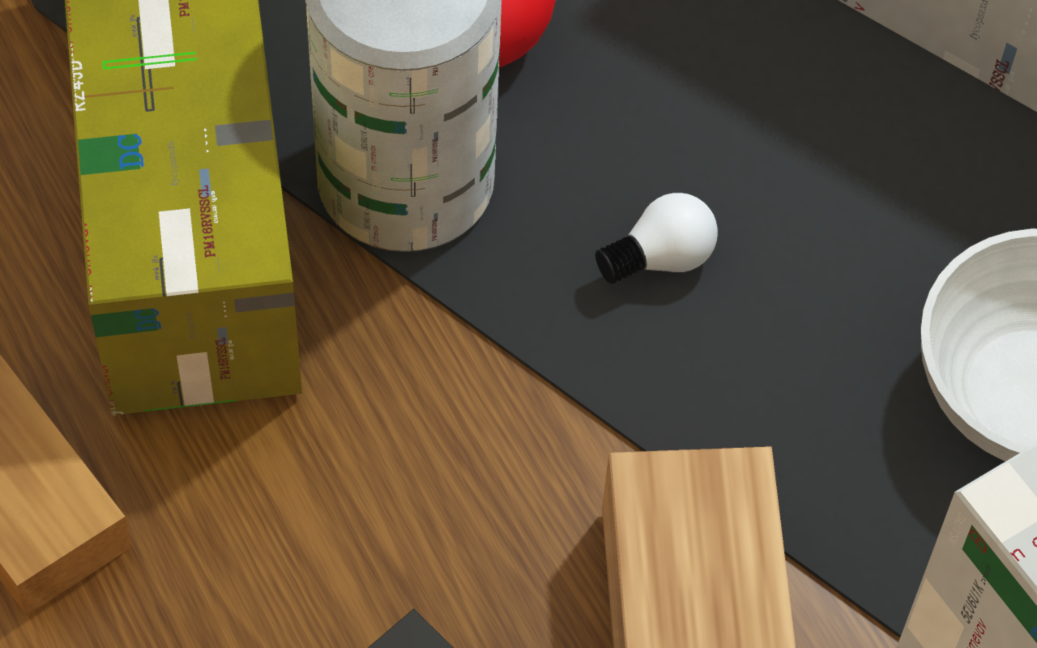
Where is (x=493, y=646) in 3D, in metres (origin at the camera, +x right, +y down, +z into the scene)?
(-0.008, 0.110, 0.913)

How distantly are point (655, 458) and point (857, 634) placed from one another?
95mm

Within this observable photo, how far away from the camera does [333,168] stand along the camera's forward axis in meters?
0.96

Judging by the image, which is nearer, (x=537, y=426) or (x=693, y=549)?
(x=693, y=549)

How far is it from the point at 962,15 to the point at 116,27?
0.32 meters

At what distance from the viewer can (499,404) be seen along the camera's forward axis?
37.83 inches

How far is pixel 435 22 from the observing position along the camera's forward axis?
892mm

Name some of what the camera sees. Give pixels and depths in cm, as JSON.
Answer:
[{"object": "can", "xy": [404, 116], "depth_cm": 91.0}]

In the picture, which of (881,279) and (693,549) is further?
(881,279)

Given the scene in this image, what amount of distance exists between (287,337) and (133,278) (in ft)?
0.20

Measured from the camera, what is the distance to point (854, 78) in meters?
1.03

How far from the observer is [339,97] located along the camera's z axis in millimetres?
914

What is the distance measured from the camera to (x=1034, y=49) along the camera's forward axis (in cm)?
100.2

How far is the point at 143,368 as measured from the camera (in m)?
0.93

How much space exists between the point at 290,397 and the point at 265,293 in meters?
0.07

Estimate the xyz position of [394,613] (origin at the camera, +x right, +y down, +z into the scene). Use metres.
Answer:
(-0.042, 0.099, 0.918)

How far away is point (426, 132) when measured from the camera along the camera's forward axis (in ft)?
3.02
